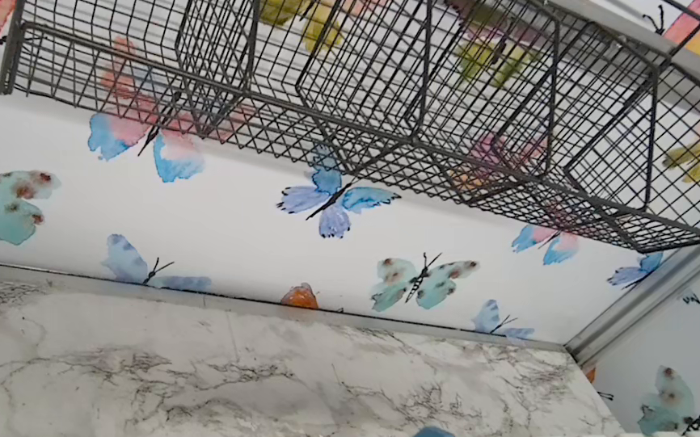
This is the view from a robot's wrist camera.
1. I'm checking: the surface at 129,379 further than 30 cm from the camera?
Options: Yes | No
Yes
